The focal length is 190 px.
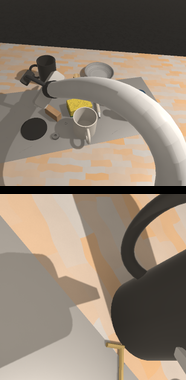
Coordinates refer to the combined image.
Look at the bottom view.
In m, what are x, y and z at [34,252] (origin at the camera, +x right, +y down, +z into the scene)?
(-0.045, -0.026, 0.145)

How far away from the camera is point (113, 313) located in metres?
0.159

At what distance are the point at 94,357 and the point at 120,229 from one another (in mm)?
131

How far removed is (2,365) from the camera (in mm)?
107

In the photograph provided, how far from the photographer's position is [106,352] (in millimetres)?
147

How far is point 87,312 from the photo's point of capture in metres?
0.151

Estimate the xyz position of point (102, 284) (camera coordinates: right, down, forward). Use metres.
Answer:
(0.008, -0.001, 0.168)

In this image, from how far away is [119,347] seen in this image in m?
0.151

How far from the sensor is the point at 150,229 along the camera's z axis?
0.750 ft

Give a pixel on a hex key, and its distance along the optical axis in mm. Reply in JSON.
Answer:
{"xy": [120, 367], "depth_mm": 145}

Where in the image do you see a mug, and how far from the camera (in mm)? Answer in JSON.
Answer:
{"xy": [184, 283], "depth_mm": 108}

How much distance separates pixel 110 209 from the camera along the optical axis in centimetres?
20.6

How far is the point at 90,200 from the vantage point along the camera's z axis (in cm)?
19.6
